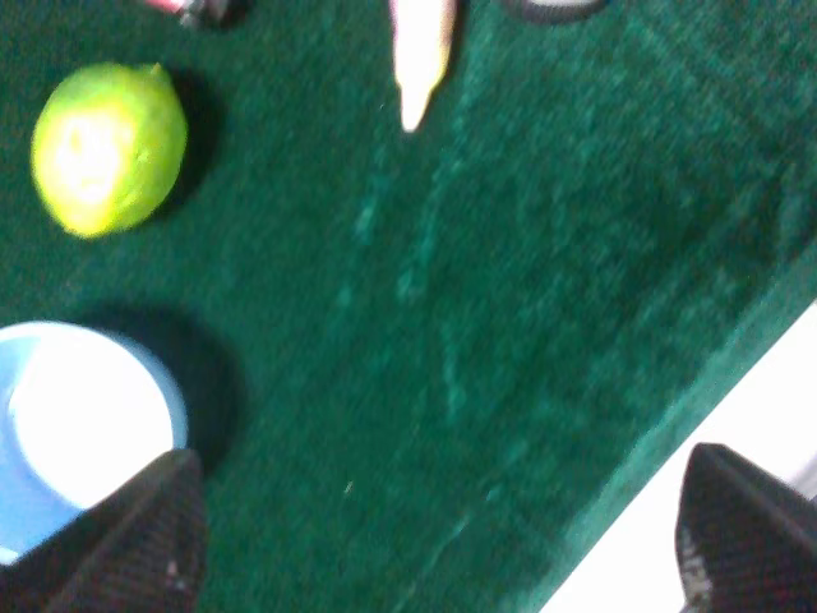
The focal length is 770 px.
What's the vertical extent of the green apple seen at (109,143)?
It stands 54 millimetres high.
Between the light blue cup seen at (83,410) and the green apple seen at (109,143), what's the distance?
I'd say 140 millimetres.
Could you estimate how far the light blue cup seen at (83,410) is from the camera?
It's 403 millimetres away.
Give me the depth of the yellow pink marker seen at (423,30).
I'd estimate 387 millimetres.
